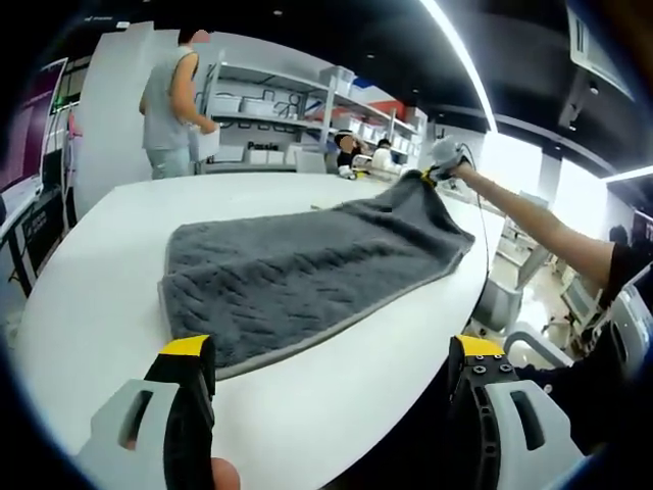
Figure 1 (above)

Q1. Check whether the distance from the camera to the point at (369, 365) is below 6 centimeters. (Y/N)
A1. N.

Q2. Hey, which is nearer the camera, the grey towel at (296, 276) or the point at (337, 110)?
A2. The grey towel at (296, 276).

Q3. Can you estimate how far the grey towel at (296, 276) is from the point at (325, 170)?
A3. Around 203.7 centimeters.

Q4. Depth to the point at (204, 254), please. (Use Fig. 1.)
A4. Around 25.2 centimeters.

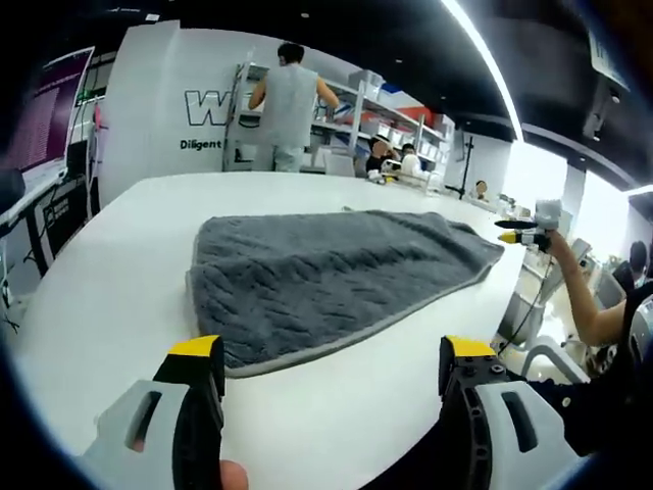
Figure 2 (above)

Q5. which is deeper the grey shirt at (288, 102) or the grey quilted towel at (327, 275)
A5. The grey shirt.

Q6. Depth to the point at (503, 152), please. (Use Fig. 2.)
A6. Around 402.2 centimeters.

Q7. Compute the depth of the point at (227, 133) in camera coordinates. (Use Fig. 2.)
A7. Around 215.3 centimeters.

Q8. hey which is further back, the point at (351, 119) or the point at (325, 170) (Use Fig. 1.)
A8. The point at (351, 119).

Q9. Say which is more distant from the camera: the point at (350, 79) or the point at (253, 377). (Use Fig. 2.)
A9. The point at (350, 79).

